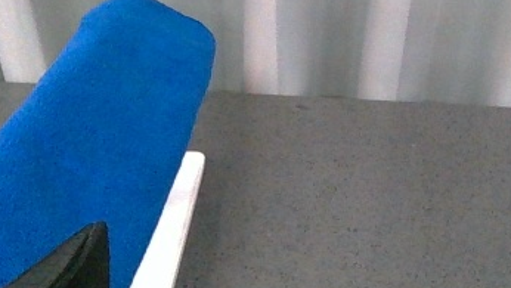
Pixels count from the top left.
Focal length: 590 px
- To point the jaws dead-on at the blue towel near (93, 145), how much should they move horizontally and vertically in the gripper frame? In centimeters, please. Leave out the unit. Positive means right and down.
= [-12.8, 11.9]
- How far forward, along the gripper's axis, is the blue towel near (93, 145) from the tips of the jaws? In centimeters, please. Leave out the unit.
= 22.4
